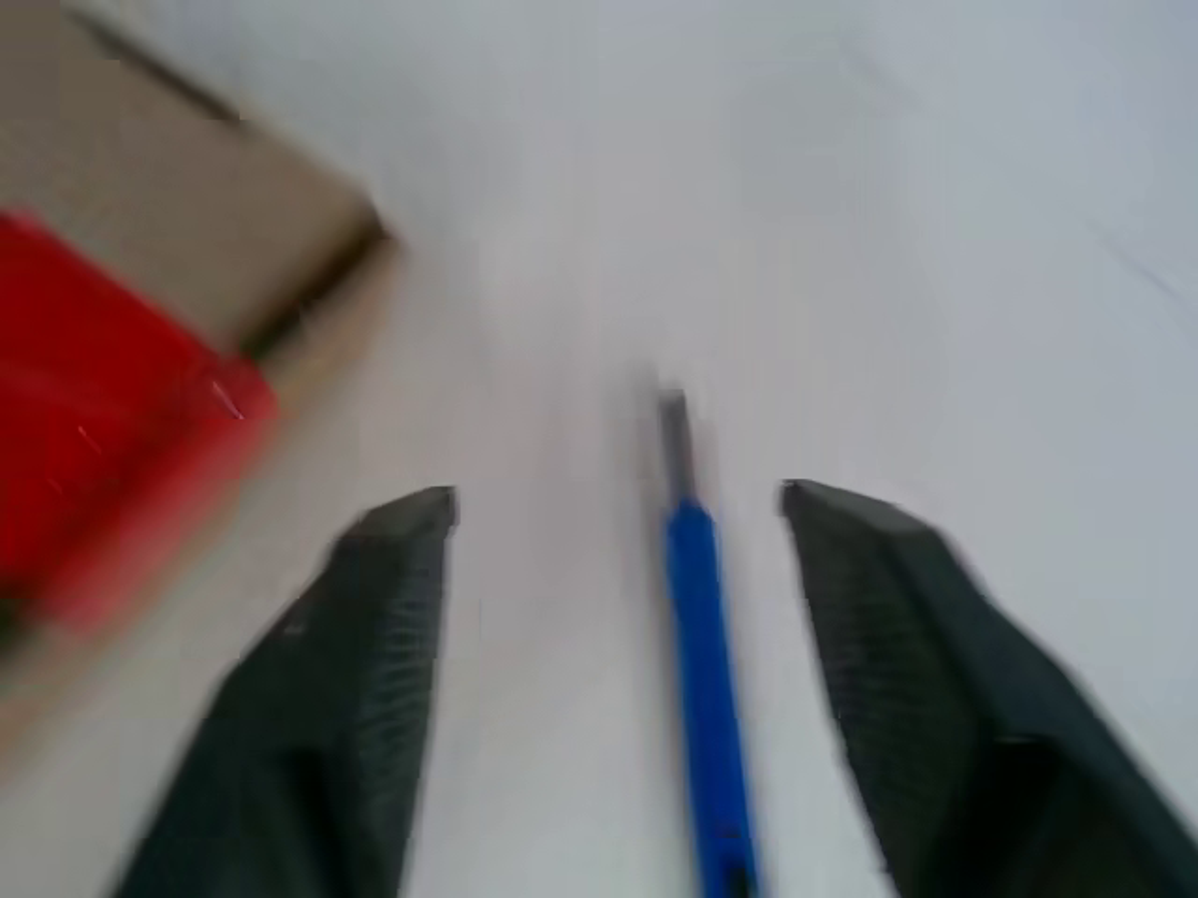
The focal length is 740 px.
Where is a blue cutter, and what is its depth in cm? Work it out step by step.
Pixel: (702, 646)
Edges: (677, 647), (727, 641)
Size in pixels = √((727 - 677)² + (647 - 641)²) = 50 px
True size ≈ 1.1 cm
Depth = focal length · true size / size in pixels = 740 · 1.1 / 50 = 16.3 cm
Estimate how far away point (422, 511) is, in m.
0.088
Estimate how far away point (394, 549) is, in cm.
7.7
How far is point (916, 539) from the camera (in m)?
0.075
